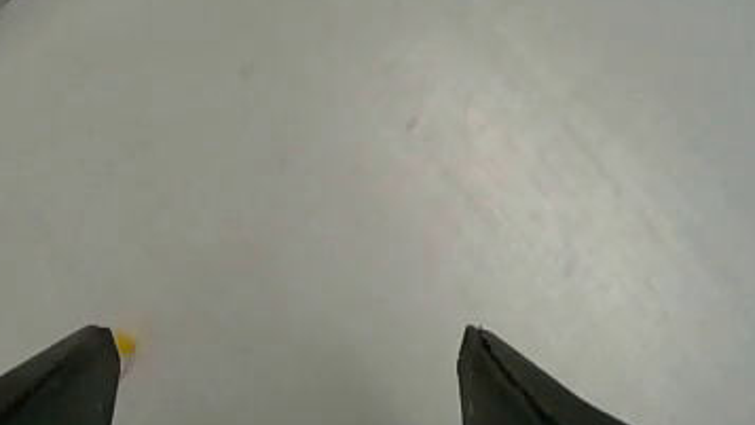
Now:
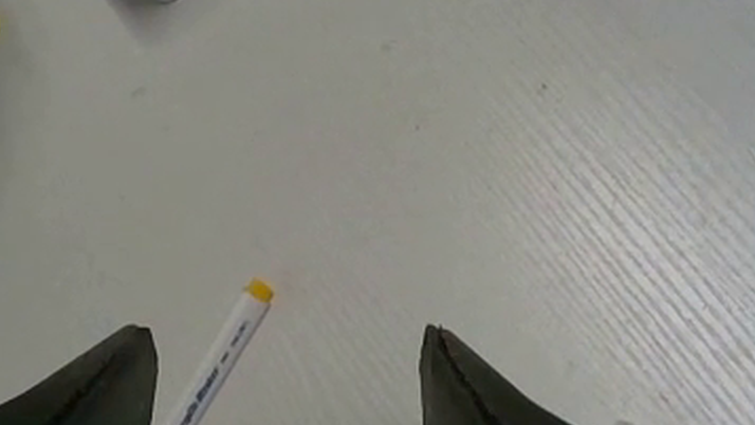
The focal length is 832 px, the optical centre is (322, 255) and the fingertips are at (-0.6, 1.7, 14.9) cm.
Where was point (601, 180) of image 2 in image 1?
[472, 225]
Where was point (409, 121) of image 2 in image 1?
[273, 156]
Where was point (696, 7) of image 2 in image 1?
[566, 40]
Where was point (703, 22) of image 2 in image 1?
[572, 56]
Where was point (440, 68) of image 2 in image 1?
[304, 98]
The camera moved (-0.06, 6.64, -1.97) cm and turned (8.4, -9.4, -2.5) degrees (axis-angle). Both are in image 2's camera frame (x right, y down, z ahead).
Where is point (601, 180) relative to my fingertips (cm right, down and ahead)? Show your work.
In image 1: (472, 225)
Lens distortion: small
Without the rotation = (472, 225) rotated by (-8.4, 9.4, 2.5) degrees = (619, 359)
Parallax in y = 359 - 180 = 179 px
Pixels from centre = 359 - 255 = 104 px
Depth = (focal length * move down - pixels from centre * move ahead) / parallax = (832 * 6.64 - 104 * (-1.97)) / 179 = (5524.48 - (-204.88)) / 179 = 5729.36 / 179 = 32.0 cm
Right of the camera = (x - centre x) * depth / focal length = (601 - 322) * 32.0 / 832 = 10.7 cm
Down from the camera = (y - centre y) * depth / focal length = (180 - 255) * 32.0 / 832 = -2.9 cm
From the fingertips = (right, down, depth) - fingertips = (10.7, -2.9, 32.0) - (-0.6, 1.7, 14.9) = (11.3, -4.6, 17.1) cm
Between the fingers? no
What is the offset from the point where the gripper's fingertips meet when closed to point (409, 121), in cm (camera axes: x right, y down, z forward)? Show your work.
In image 1: (273, 156)
Lens distortion: small
Without the rotation = (273, 156) rotated by (-8.4, 9.4, 2.5) degrees = (412, 279)
Parallax in y = 279 - 121 = 158 px
Pixels from centre = 279 - 255 = 24 px
Depth = (focal length * move down - pixels from centre * move ahead) / parallax = (832 * 6.64 - 24 * (-1.97)) / 158 = (5524.48 - (-47.28)) / 158 = 5571.76 / 158 = 35.3 cm
Right of the camera = (x - centre x) * depth / focal length = (409 - 322) * 35.3 / 832 = 3.7 cm
Down from the camera = (y - centre y) * depth / focal length = (121 - 255) * 35.3 / 832 = -5.7 cm
From the fingertips = (right, down, depth) - fingertips = (3.7, -5.7, 35.3) - (-0.6, 1.7, 14.9) = (4.3, -7.4, 20.4) cm
Between the fingers? no
